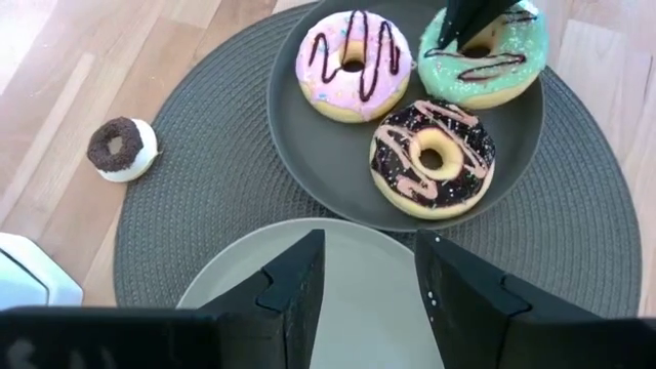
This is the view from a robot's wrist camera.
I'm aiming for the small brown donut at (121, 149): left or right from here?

Left.

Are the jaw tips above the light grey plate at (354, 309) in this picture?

Yes.

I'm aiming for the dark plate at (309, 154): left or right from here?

Left.

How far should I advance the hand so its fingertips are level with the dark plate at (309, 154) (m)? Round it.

0.14 metres.

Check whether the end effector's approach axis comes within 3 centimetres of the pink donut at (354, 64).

No.

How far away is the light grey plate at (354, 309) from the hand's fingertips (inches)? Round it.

5 inches.

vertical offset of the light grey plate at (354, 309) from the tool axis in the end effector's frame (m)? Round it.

0.09 metres down.

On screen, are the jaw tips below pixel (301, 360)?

No.

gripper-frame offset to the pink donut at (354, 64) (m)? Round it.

0.01 metres right, 0.06 metres up, 0.16 metres forward.

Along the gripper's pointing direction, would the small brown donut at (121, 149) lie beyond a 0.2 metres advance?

No.

